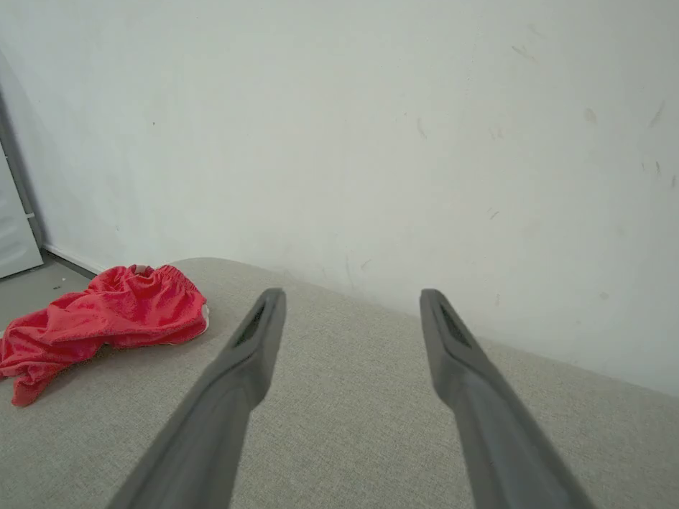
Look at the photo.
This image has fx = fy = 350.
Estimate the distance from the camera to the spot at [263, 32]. 567 millimetres.
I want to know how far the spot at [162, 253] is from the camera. 994 millimetres.
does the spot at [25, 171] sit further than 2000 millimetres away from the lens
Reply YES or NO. NO.
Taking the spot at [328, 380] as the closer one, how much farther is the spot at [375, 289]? 300 millimetres.
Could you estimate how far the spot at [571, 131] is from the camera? 388 millimetres.
